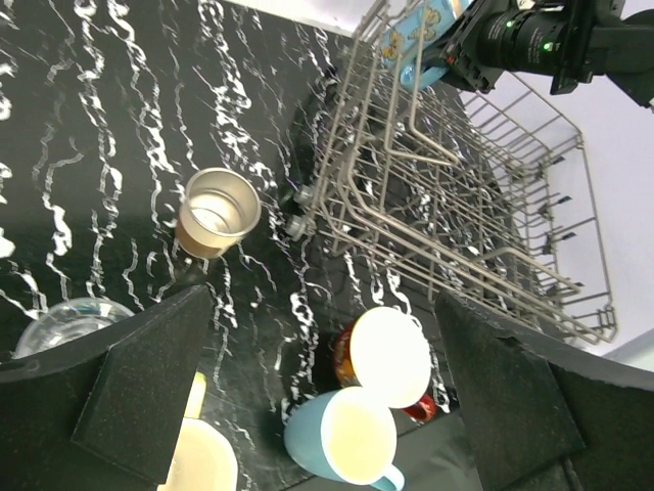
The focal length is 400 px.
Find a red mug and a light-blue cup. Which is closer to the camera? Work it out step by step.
Red mug: pixel (384, 337), depth ≈ 45.8 cm
Light-blue cup: pixel (341, 434), depth ≈ 38.1 cm
Compare the depths: 38.1 < 45.8
Answer: light-blue cup
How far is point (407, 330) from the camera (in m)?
0.477
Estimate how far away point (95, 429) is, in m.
0.079
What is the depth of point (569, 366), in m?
0.077
